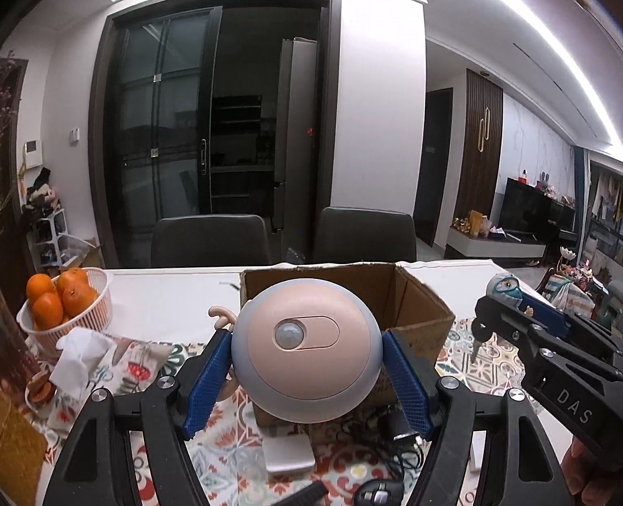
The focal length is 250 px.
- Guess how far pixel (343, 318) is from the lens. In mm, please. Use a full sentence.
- The depth of pixel (343, 318) is 101 millimeters.
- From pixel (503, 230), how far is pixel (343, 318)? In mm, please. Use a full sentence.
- The vector from pixel (503, 230) to pixel (343, 318) has a length of 3516 millimeters.
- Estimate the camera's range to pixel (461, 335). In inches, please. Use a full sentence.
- Measured from the camera, pixel (461, 335) is 16.9 inches away.
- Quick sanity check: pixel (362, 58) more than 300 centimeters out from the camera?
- no
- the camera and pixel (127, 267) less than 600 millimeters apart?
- no
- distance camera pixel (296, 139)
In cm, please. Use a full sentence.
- The z-distance from the camera to pixel (296, 139) is 149.7 centimeters.
